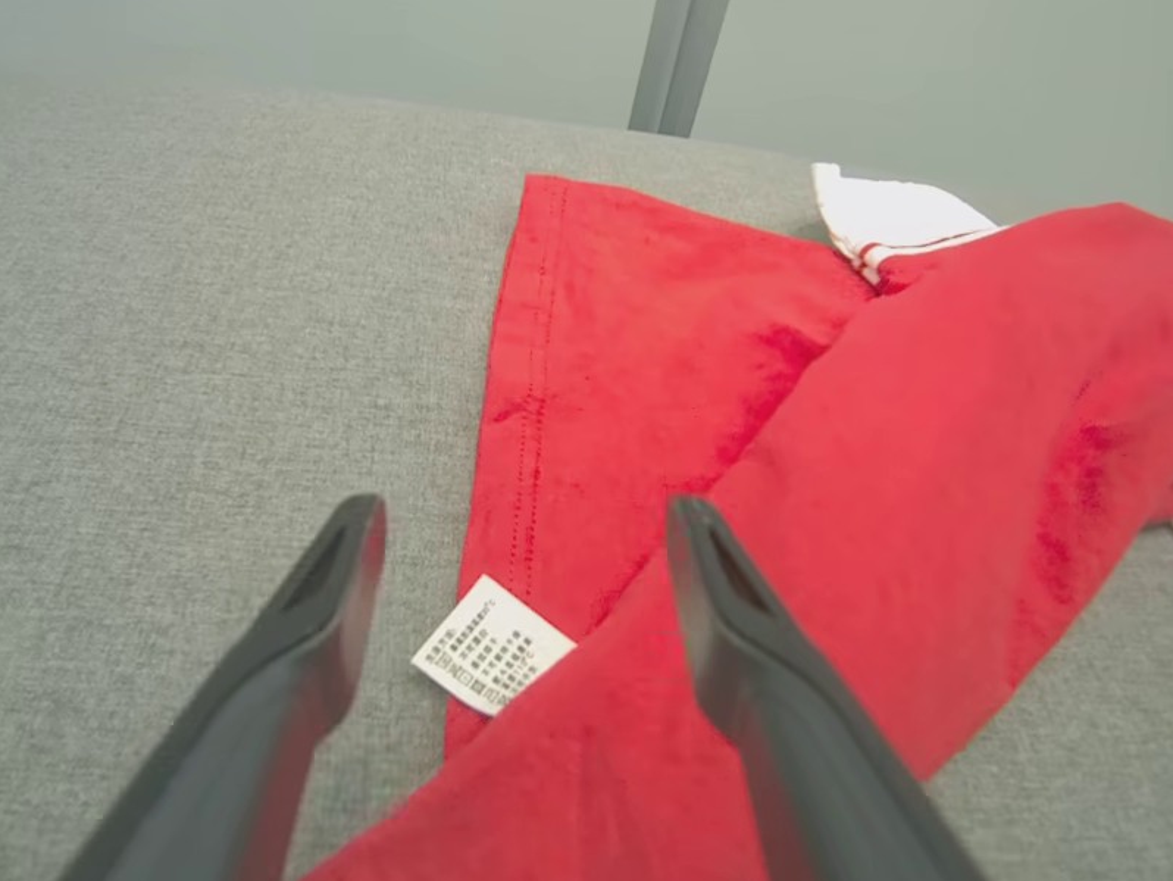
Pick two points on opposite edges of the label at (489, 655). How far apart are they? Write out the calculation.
Actual size ≈ 2.6 cm
Edge pixels: (455, 697), (529, 607)
Size in pixels = √((529 - 455)² + (697 - 607)²) = 117 px
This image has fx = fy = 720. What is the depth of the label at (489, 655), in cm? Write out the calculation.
Depth = focal length × actual size / size in pixels = 720 × 2.6 / 117 = 16.0 cm
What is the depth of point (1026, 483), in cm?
18.7
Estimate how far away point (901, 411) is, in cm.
19.6
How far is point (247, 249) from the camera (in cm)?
25.0
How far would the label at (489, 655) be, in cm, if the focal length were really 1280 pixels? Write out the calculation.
Depth = focal length × actual size / size in pixels = 1280 × 2.6 / 117 = 28.4 cm
